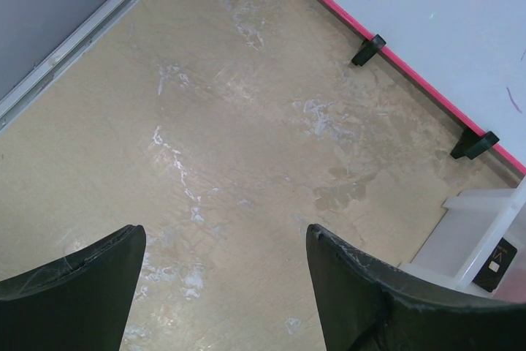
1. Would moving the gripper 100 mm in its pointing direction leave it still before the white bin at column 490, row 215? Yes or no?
no
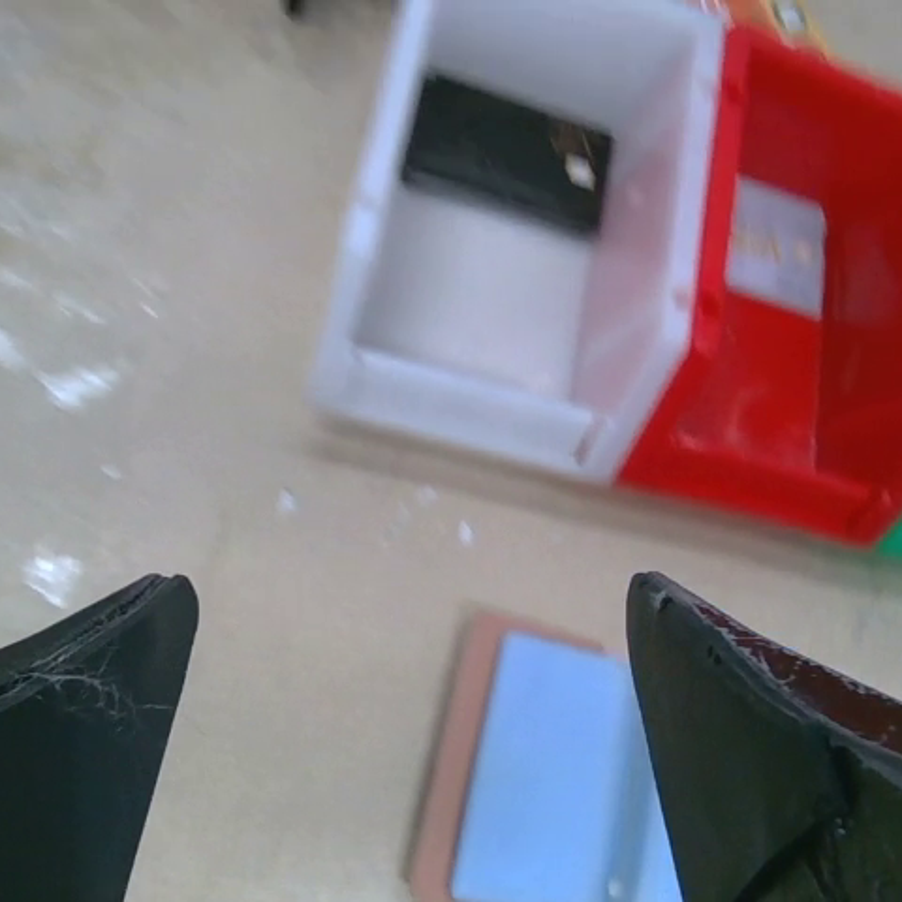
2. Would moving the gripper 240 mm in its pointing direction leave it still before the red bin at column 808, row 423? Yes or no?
no
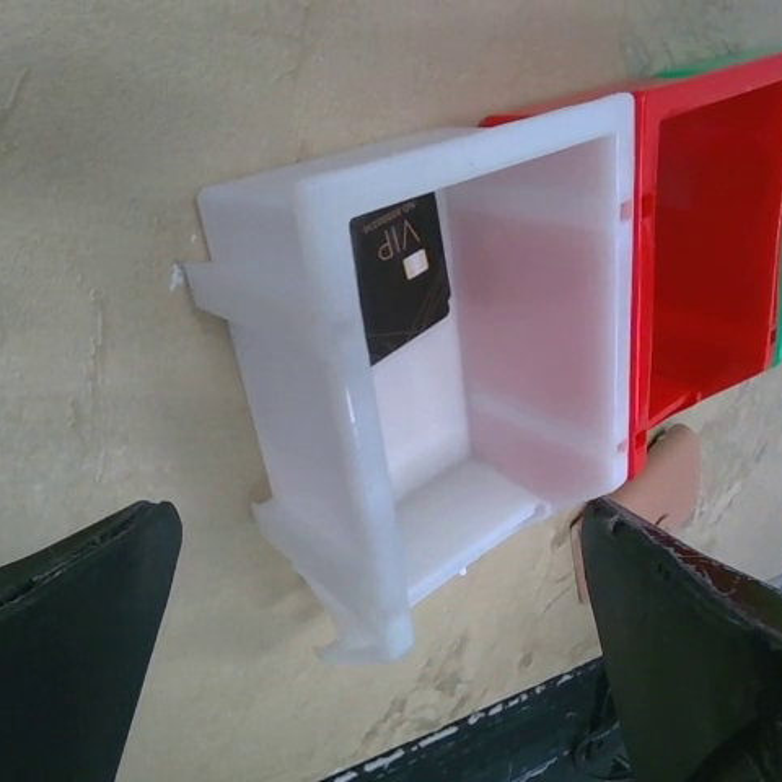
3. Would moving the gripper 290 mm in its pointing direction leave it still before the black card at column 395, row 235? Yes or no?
no
